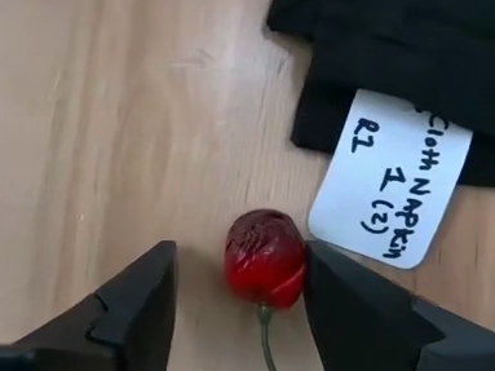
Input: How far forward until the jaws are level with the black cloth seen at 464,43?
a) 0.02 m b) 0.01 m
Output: a) 0.02 m
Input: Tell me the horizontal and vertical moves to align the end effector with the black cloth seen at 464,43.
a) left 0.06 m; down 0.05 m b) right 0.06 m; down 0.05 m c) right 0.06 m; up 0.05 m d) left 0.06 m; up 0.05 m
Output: c) right 0.06 m; up 0.05 m
